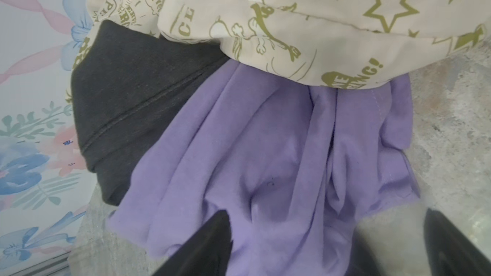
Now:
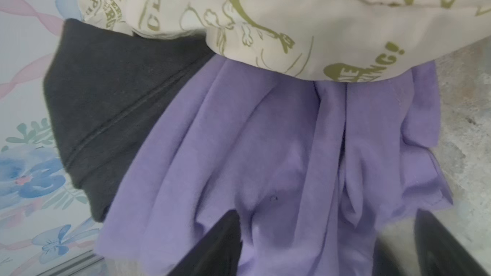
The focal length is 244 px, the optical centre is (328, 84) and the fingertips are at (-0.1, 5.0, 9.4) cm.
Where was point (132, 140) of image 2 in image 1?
[150, 127]
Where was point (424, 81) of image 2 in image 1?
[400, 93]
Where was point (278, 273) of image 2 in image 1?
[272, 244]
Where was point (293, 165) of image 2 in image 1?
[289, 156]
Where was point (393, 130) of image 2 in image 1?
[373, 132]
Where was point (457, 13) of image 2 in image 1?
[419, 41]
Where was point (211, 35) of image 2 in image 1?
[227, 43]
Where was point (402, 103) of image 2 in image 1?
[381, 109]
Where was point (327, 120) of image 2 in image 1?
[320, 119]
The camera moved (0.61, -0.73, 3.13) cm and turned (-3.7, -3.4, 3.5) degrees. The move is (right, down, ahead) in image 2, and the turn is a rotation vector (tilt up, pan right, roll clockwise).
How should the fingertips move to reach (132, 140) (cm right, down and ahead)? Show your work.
Same point in image 1: (150, 127)
Lens distortion: small
With the camera's turn undone = (150, 127) rotated by (3.7, 3.4, -3.5) degrees = (175, 119)
Parallax in x = 175 − 132 = 43 px
Pixels from centre = 175 − 328 = -153 px
Depth = (focal length × move right − pixels from centre × move ahead) ÷ parallax = (244 × 0.61 − (-153) × 3.13) ÷ 43 = (148.84 − (-478.89)) ÷ 43 = 627.73 ÷ 43 = 14.6 cm
Right of the camera ≈ -11.7 cm
Down from the camera ≈ 3.1 cm
Offset = (right, down, depth) − fingertips = (-11.7, 3.1, 14.6) − (-0.1, 5.0, 9.4) = (-11.6, -1.9, 5.2) cm
If I closed now, would that point be between the fingertips? no
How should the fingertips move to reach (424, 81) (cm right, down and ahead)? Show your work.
Same point in image 1: (400, 93)
Lens distortion: small
With the camera's turn undone = (400, 93) rotated by (3.7, 3.4, -3.5) degrees = (416, 72)
Parallax in y = 72 − 81 = -9 px, too small to triangulate
Estimated depth ≈ 15.8 cm
Right of the camera = (x − centre x) × depth ÷ focal length = (424 − 328) × 15.8 ÷ 244 = 6.2 cm
Down from the camera = (y − centre y) × depth ÷ focal length = (81 − 84) × 15.8 ÷ 244 = -0.2 cm
Offset = (right, down, depth) − fingertips = (6.2, -0.2, 15.8) − (-0.1, 5.0, 9.4) = (6.3, -5.2, 6.4) cm
If I closed now, would that point be between the fingertips? no
